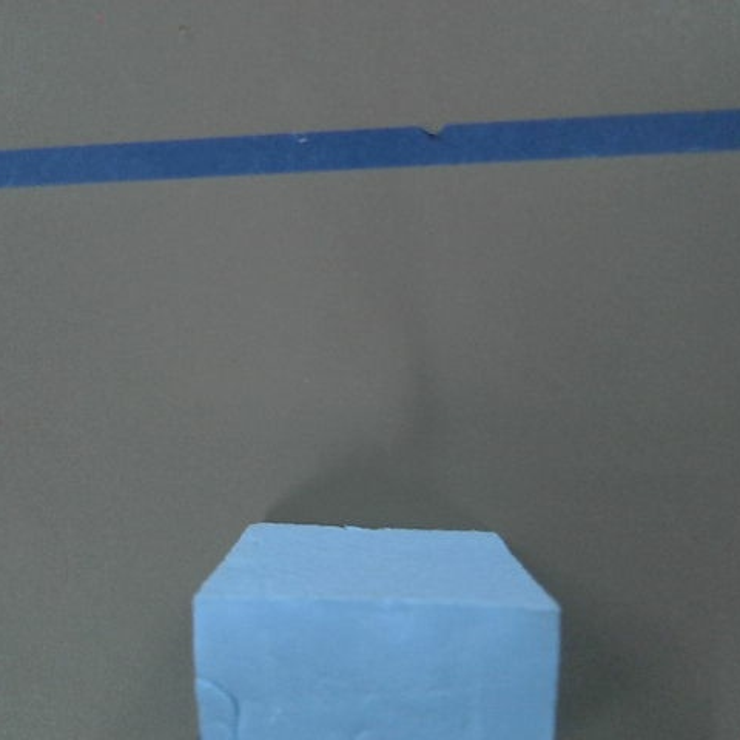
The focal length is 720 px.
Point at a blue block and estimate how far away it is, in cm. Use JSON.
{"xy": [339, 632], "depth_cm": 11.6}
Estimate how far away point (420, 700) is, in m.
0.12
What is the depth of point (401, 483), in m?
0.18
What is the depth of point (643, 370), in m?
0.17
